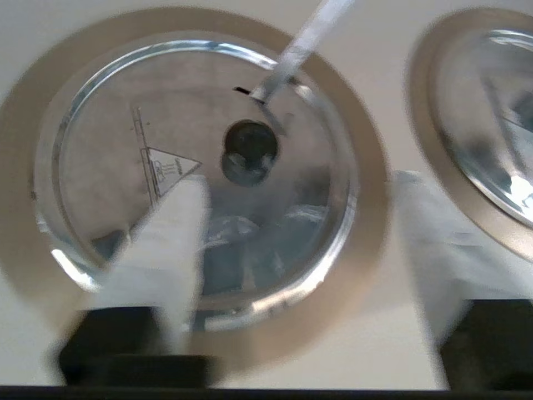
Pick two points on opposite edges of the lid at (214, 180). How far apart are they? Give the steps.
Actual span ≈ 25.0 cm
Opposite edges: (50, 107), (343, 238)
Span in the image = √((343 − 50)² + (238 − 107)²) = 321 px
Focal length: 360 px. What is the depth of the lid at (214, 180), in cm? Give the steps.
Depth = focal length × actual span / span in the image = 360 × 25.0 / 321 = 28.0 cm
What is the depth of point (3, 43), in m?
0.294
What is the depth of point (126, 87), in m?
0.299
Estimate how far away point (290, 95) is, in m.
0.337
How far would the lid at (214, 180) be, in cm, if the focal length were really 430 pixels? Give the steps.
Depth = focal length × actual span / span in the image = 430 × 25.0 / 321 = 33.5 cm
